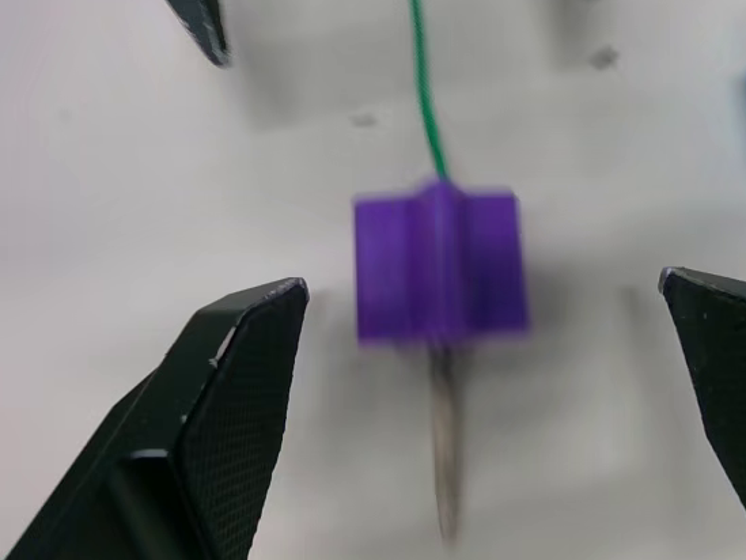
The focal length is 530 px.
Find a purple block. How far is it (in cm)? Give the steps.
Pixel: (439, 254)
Edge pixels: (356, 266), (520, 261)
Size in the image = √((520 − 356)² + (266 − 261)²) = 164 px
True size ≈ 3.1 cm
Depth = focal length × true size ÷ size in the image = 530 × 3.1 ÷ 164 = 10.0 cm
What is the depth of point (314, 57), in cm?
12.8
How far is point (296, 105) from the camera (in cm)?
12.5
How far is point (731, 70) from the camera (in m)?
0.128
